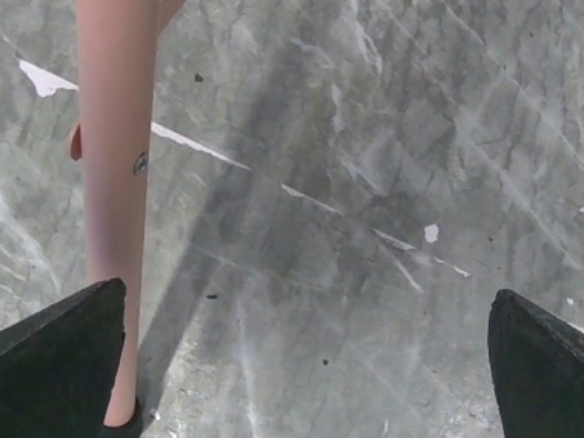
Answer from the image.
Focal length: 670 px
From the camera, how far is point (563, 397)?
Approximately 9.9 centimetres
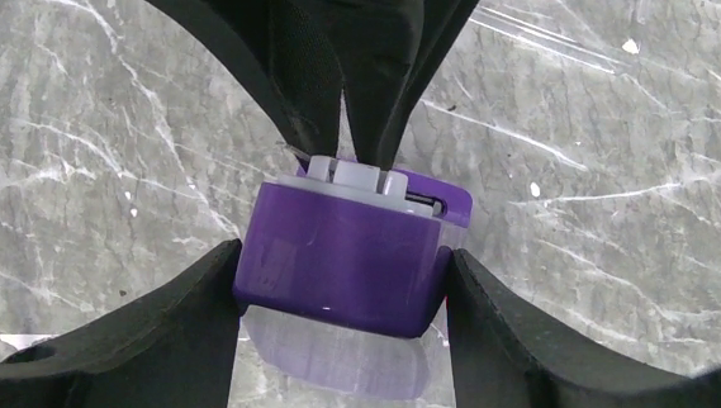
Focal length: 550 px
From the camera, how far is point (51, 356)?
Approximately 7.5 centimetres
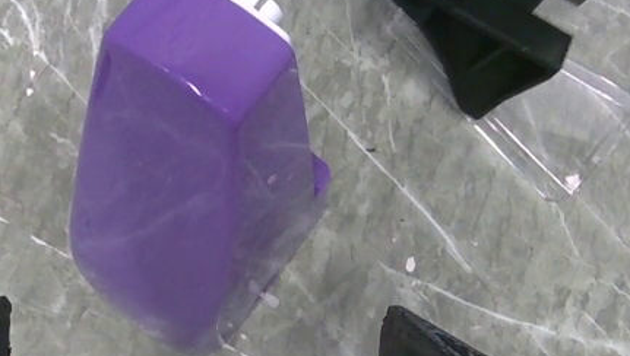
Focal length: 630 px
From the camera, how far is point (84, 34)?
Approximately 35.1 centimetres
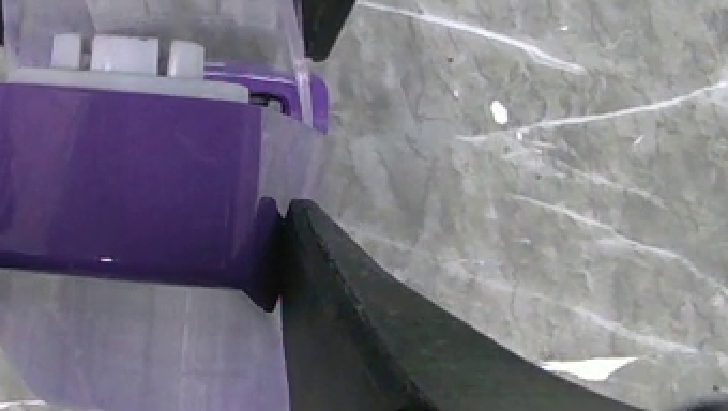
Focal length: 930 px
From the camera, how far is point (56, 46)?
Approximately 11.8 centimetres
